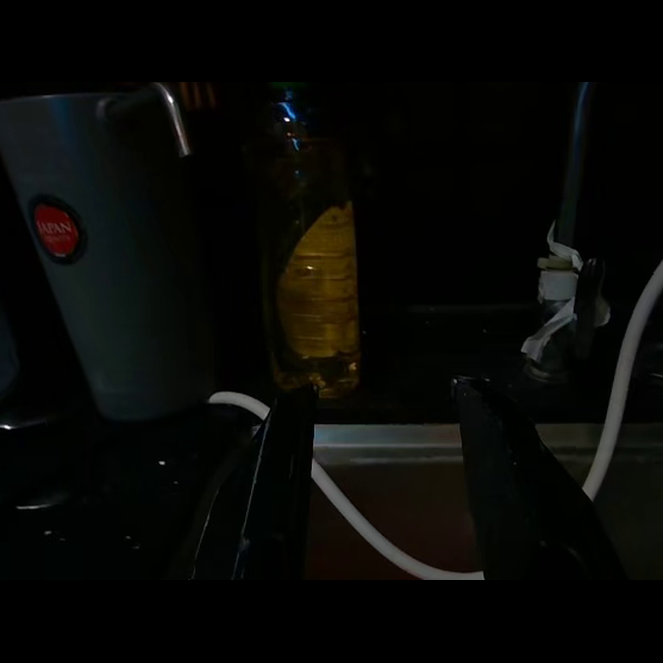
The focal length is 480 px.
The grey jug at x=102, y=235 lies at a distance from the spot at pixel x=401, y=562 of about 31.8 centimeters.
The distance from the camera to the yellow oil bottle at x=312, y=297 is 40.4 centimeters.
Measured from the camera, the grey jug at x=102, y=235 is 33.5 centimeters away.
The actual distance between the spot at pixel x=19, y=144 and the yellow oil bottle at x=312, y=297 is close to 22.9 centimeters.
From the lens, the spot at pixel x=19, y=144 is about 31.9 centimeters away.
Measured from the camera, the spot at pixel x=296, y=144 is 35.7 centimeters away.
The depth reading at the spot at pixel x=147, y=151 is 32.8 centimeters.
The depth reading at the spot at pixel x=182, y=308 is 37.7 centimeters.
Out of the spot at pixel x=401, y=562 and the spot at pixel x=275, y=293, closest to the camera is the spot at pixel x=401, y=562.
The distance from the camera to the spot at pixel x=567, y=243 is 36.1 centimeters.
